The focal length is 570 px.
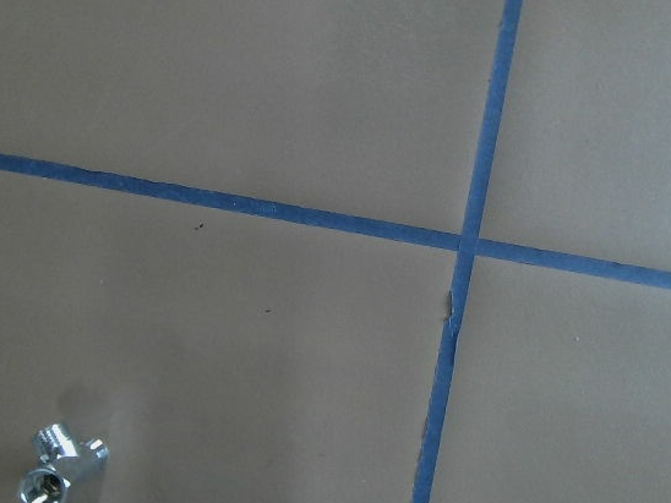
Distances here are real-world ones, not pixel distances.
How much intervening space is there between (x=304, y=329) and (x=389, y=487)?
0.349 ft

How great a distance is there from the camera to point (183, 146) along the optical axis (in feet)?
1.115

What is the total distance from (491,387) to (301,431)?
116 millimetres

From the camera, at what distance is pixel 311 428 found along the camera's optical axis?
13.17 inches

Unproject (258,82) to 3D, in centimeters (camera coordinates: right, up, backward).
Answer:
(-4.6, 10.1, -34.1)

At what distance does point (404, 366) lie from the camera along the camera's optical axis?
0.335 m

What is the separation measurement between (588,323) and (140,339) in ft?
0.874

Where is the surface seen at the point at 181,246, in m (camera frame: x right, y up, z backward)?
(-0.092, 0.003, -0.338)

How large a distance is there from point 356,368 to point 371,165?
12.1 centimetres

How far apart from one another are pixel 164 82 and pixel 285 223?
11.2 cm

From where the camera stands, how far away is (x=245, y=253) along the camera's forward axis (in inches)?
13.30

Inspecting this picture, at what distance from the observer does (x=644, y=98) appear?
339mm

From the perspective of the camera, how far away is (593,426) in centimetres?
33.3

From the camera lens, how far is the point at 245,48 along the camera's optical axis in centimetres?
34.1

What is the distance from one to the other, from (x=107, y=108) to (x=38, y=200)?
69 mm

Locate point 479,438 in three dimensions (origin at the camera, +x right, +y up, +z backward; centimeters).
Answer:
(8.5, -11.1, -33.4)

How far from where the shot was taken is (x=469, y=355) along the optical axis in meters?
0.335

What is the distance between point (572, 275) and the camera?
33.6cm
